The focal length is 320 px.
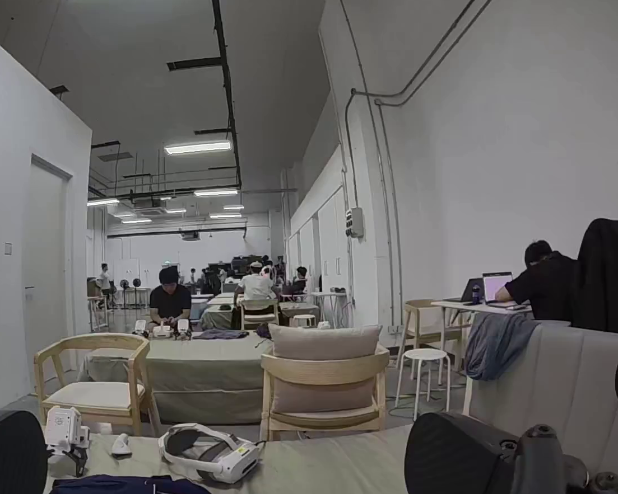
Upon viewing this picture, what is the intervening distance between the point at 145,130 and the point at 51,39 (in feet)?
13.64

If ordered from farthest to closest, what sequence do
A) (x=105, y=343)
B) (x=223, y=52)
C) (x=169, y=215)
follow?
(x=169, y=215)
(x=223, y=52)
(x=105, y=343)

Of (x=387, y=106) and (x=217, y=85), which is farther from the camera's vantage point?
(x=217, y=85)

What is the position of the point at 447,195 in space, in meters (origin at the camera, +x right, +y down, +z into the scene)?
(1.571, -0.572, 3.398)

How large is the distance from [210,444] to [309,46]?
6531 millimetres

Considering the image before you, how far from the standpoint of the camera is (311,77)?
6461 millimetres

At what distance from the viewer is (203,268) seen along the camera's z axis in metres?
7.19

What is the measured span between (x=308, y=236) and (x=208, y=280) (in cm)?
255.3

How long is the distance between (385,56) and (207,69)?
360.2 centimetres

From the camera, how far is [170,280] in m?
3.20

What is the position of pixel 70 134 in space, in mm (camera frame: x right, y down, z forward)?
(-2691, -1410, 2861)

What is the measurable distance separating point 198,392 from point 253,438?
1.587 feet

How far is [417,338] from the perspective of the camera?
290.0 centimetres

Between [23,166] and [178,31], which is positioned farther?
[178,31]

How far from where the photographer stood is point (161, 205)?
7187 millimetres

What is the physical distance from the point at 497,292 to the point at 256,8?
5179mm

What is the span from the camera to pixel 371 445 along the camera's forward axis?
3.001 ft

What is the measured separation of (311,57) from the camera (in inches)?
230.12

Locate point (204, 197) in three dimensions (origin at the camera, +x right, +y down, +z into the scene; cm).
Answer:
(-256.1, -126.3, 761.1)

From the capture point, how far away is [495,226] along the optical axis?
2.65 meters

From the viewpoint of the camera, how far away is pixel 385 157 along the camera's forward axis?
403.8 cm

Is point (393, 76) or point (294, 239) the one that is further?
point (294, 239)

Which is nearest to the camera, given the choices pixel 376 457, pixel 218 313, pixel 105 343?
pixel 376 457
